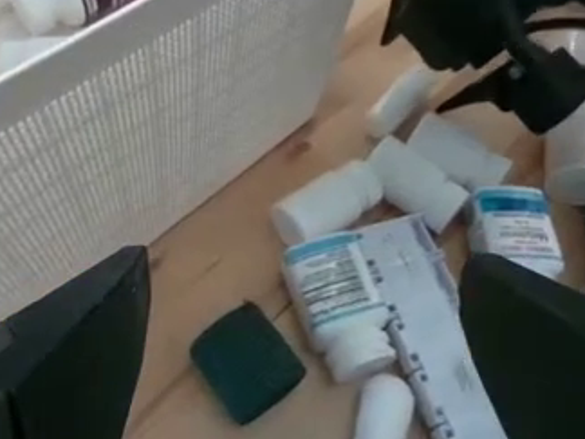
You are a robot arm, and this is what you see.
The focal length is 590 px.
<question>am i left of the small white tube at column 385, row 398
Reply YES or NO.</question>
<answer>YES</answer>
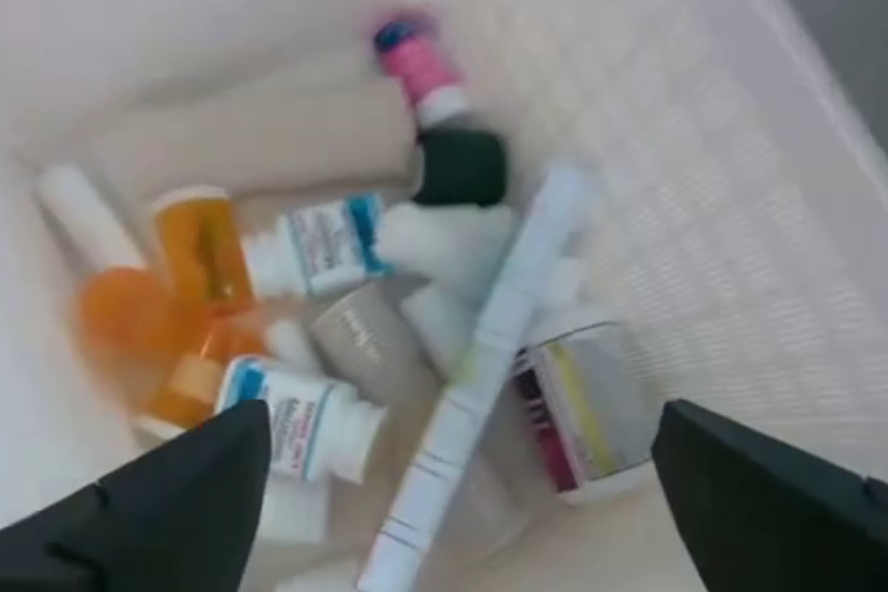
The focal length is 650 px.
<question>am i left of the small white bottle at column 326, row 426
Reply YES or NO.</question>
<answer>NO</answer>
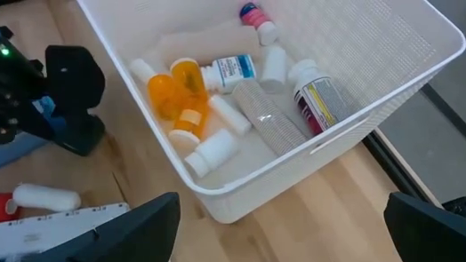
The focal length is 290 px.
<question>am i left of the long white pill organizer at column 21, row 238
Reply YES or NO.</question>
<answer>NO</answer>
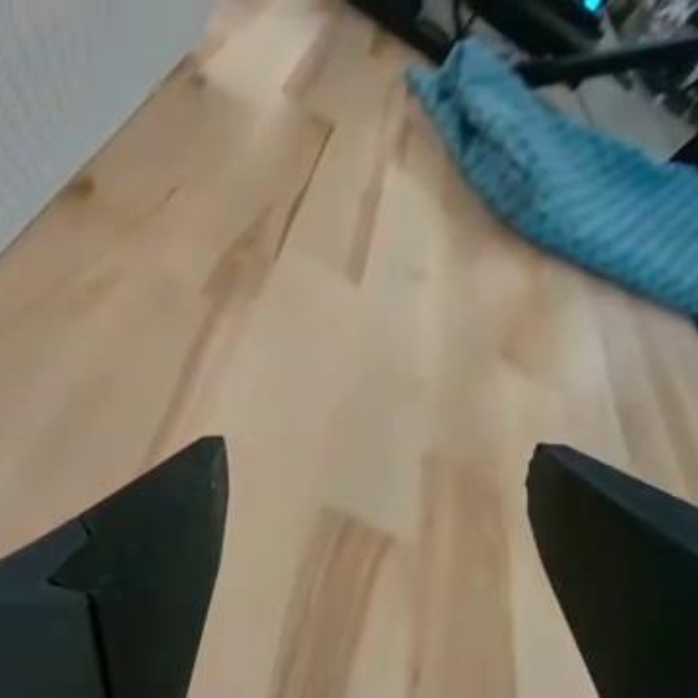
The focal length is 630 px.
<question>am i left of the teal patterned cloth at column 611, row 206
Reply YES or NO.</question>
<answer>YES</answer>
